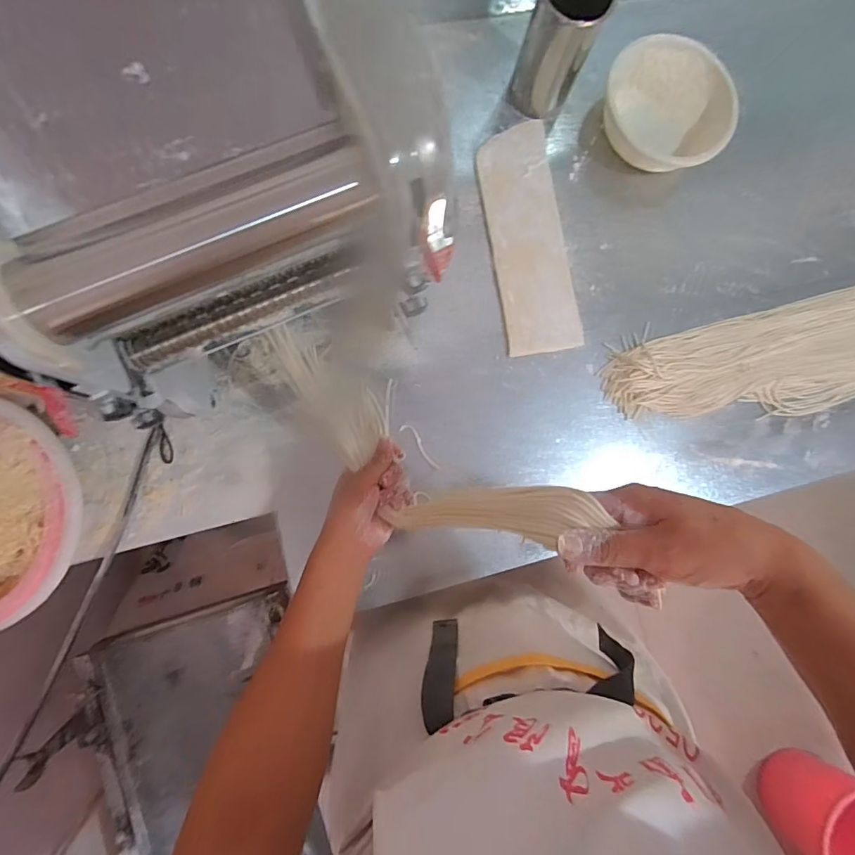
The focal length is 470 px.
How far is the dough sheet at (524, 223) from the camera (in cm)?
68.0
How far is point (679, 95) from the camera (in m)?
0.67
